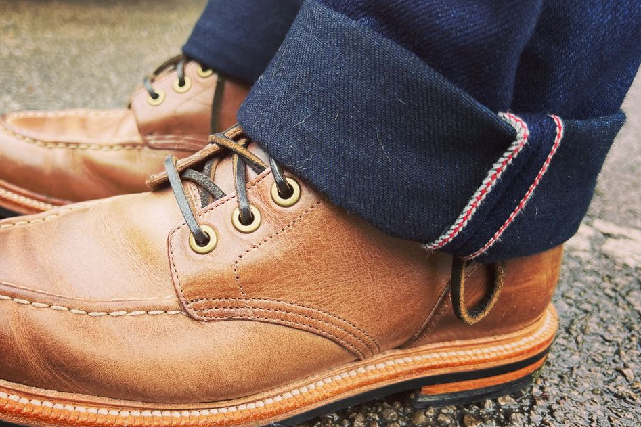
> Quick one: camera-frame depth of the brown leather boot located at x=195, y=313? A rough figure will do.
I'd say 32 cm.
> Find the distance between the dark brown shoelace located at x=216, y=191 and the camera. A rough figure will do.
34 cm or so.
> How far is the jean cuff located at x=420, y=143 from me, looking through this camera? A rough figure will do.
That's 30 cm.
